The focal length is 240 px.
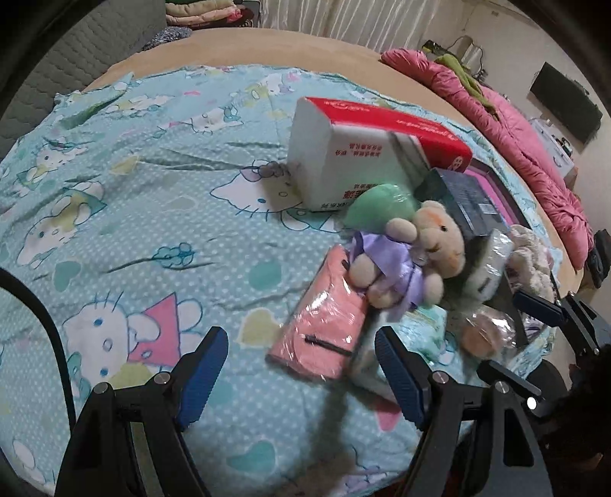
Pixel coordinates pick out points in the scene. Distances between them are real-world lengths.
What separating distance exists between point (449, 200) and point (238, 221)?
0.173 meters

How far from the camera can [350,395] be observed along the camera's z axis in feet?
0.415

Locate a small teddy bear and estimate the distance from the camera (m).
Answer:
(416, 255), 0.147 m

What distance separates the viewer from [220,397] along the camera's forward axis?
0.110 meters

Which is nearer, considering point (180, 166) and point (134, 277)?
point (134, 277)

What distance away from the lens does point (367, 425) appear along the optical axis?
0.119 metres

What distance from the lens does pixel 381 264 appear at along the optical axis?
0.474 feet

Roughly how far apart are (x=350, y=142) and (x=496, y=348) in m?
0.195

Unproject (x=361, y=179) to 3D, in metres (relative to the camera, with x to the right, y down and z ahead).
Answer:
(0.046, -0.070, 0.174)

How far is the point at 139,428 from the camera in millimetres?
87

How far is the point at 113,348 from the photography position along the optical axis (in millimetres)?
104

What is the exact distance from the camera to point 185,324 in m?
0.126

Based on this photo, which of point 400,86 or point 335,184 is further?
point 400,86

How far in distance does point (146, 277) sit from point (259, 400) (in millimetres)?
105

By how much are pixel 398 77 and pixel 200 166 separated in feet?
2.989

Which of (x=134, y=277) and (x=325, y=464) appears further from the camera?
(x=134, y=277)

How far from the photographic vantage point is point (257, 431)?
0.344 ft

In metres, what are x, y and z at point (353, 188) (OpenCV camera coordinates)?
(0.041, -0.064, 0.182)
